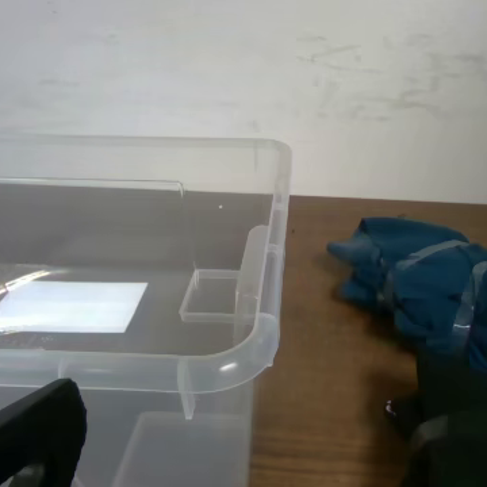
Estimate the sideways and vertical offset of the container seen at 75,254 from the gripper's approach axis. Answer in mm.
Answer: You'd move 219 mm to the left and 122 mm down.
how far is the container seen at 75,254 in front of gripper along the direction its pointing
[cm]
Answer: 32 cm or so.
